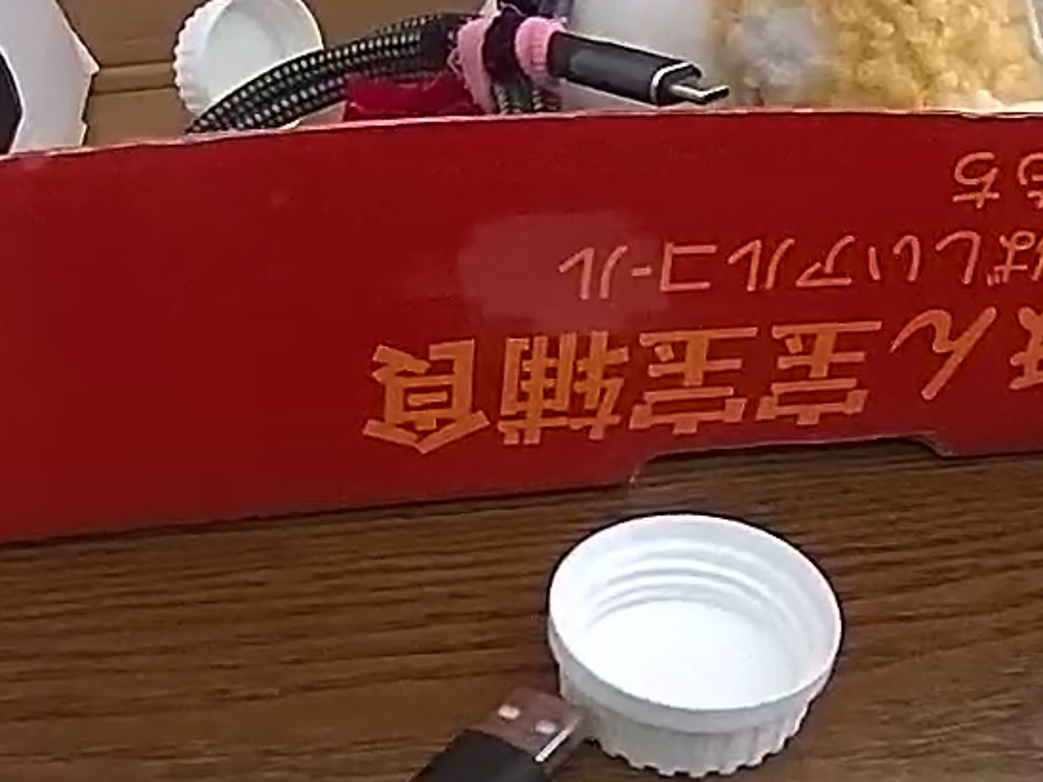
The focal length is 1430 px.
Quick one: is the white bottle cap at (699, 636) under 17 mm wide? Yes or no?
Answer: no
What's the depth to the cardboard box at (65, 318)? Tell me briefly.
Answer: Maybe 207 mm.
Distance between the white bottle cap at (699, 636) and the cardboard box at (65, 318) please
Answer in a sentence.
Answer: They're about 105 mm apart.
